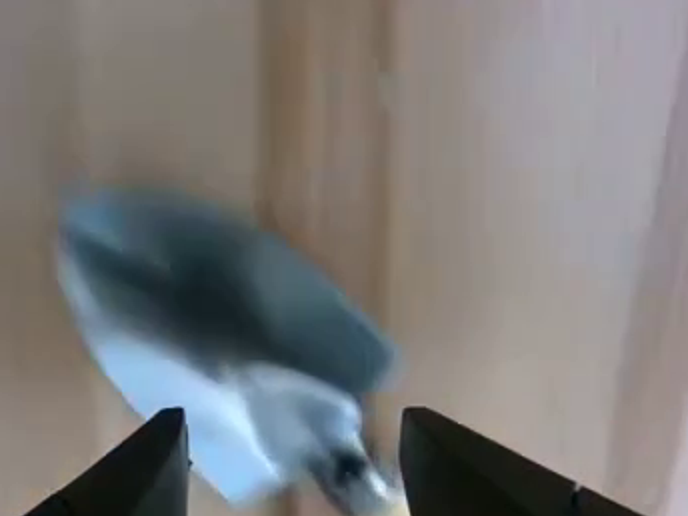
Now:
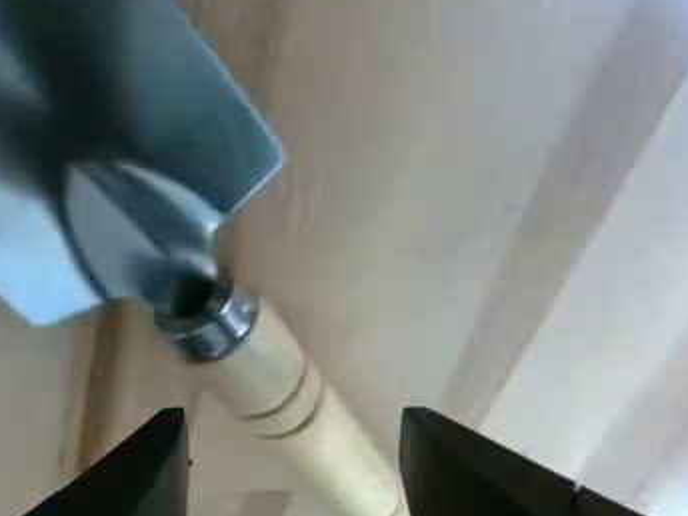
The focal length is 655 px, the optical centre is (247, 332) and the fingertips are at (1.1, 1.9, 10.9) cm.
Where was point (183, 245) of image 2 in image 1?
[332, 429]
